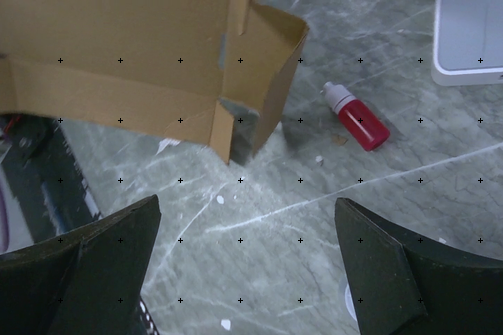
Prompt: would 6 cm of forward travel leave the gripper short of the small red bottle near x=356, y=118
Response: yes

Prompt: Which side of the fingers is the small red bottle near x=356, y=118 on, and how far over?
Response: right: 7.2 cm

